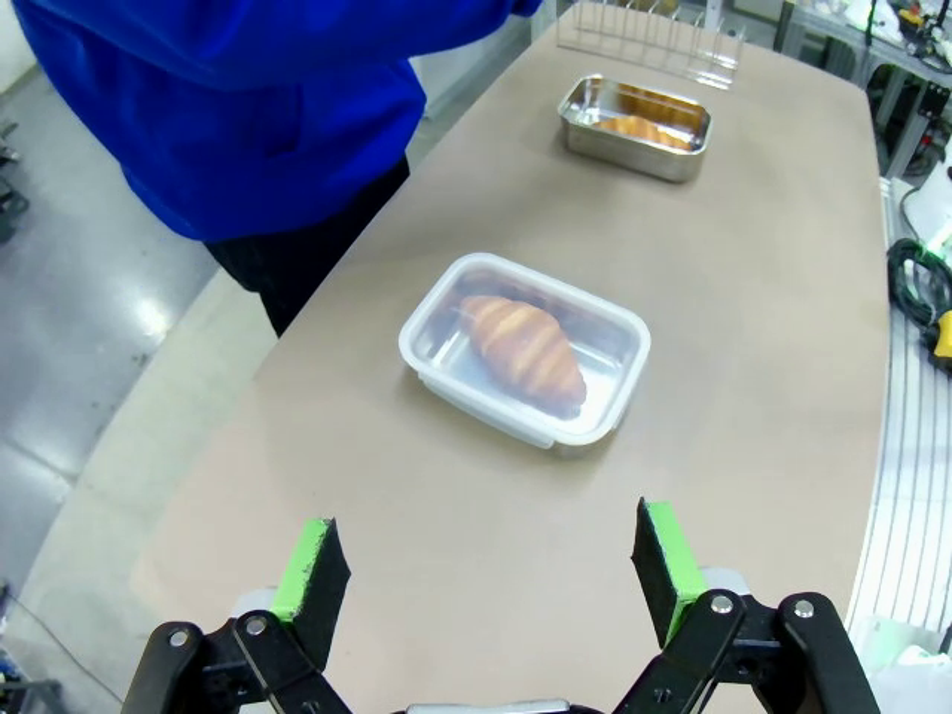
Looking at this picture, how long is the lidded croissant?
13.5 cm.
Not the length, the width: how wide is the lidded croissant?
7.3 cm.
